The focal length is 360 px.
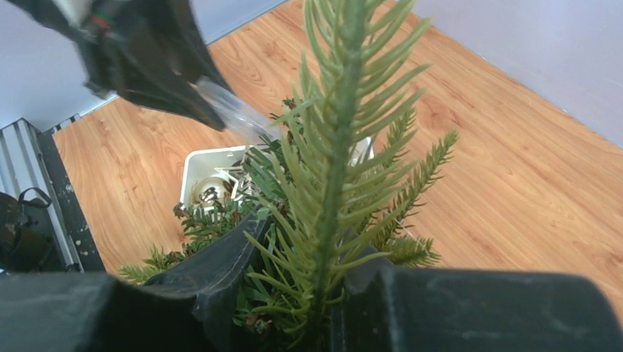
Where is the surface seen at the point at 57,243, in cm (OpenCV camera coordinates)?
(-39.0, 10.4, 55.1)

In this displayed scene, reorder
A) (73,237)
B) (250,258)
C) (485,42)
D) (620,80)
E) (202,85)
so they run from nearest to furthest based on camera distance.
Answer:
(250,258) < (202,85) < (620,80) < (73,237) < (485,42)

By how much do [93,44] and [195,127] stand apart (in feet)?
1.42

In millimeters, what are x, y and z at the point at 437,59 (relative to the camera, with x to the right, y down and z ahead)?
(227, -211, 650)

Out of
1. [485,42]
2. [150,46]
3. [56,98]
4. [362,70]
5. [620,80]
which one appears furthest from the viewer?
[56,98]

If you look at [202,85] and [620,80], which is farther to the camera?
[620,80]

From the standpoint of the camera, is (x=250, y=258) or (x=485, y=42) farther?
(x=485, y=42)

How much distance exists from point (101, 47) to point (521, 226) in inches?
20.27

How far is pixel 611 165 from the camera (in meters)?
0.52

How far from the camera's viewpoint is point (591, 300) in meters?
0.03

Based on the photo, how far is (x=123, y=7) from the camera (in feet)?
0.66

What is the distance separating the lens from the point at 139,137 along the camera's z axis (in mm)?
641

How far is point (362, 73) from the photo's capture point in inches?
2.64

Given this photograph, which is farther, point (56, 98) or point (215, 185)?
point (56, 98)

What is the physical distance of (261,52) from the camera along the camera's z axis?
71.1 cm

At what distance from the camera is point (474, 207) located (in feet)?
1.67

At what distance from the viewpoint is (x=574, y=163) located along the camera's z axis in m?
0.52

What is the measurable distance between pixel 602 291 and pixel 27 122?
0.90 m

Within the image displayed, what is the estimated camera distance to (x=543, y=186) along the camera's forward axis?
51.3 centimetres

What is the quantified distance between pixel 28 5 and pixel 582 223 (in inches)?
24.38

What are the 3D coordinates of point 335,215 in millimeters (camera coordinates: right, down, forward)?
(5, 9, 83)

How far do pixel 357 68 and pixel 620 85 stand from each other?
1.918 feet

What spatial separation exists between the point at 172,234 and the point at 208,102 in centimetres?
32.6
